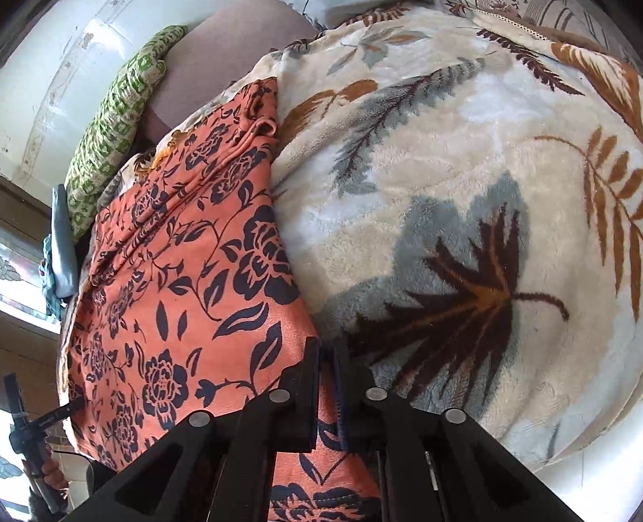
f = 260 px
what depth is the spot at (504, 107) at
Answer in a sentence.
The depth is 138 mm.
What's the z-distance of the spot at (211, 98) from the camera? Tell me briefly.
Close to 491 mm.
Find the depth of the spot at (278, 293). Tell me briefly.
Around 146 mm.
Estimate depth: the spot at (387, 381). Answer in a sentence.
I'd say 113 mm.
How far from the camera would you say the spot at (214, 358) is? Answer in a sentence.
It's 154 mm away.
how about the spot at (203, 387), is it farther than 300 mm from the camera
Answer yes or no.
no
